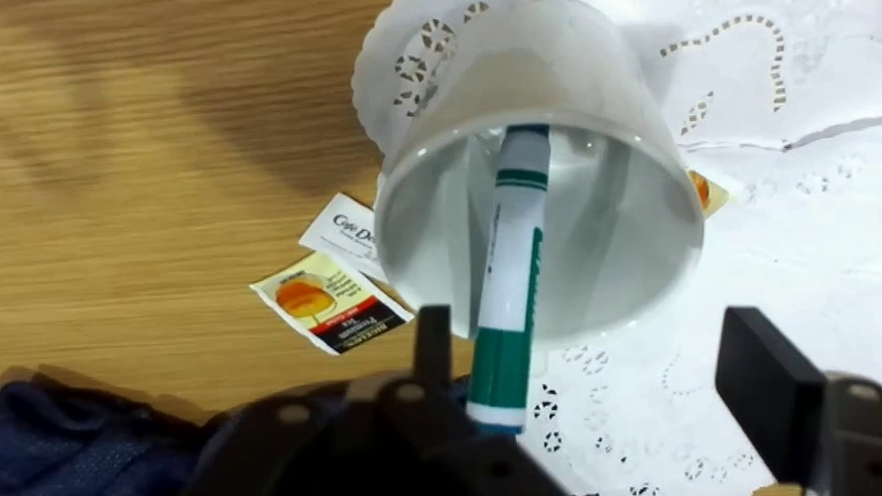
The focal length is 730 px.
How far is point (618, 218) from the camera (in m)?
0.256
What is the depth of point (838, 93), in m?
0.271
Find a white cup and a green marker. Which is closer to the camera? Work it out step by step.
White cup: pixel (540, 67), depth ≈ 20.6 cm
Green marker: pixel (509, 286), depth ≈ 23.2 cm
Compare the depths: 20.6 < 23.2
Closer to the camera: white cup
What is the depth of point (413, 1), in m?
0.255
